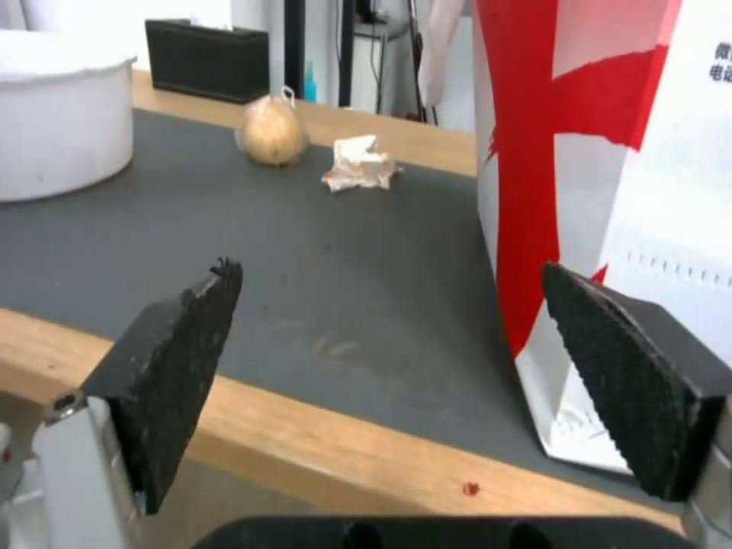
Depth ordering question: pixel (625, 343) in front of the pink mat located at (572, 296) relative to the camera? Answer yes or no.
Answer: pink mat not visible
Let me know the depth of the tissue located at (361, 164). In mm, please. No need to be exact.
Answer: about 472 mm
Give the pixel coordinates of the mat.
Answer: (304, 229)
